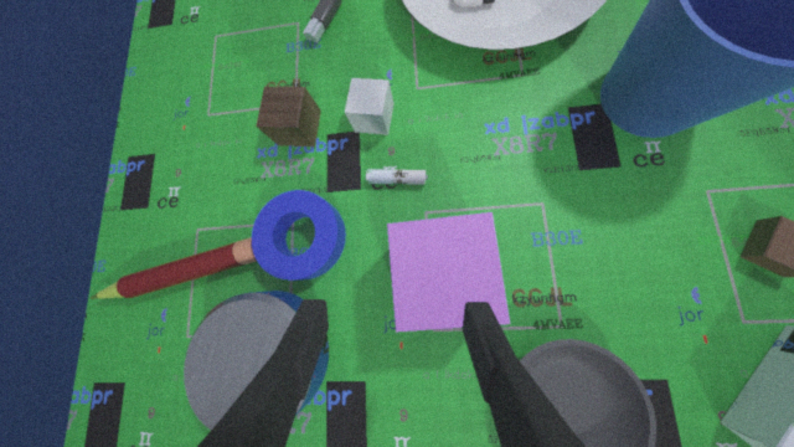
Query: How much do the fingers need to go left or right to get in line with the marker? Report lengths in cm.
Result: 15.8 cm to the left
Query: How long is a straight line from the fingertips to the bowl @ (594, 392)? Report lengths in cm.
Result: 15.7 cm
Query: What 3D move, in the hand's own frame, puts the fingertips on the can? Report lengths in cm.
Result: 9.5 cm to the left, 6.8 cm down, 5.4 cm forward
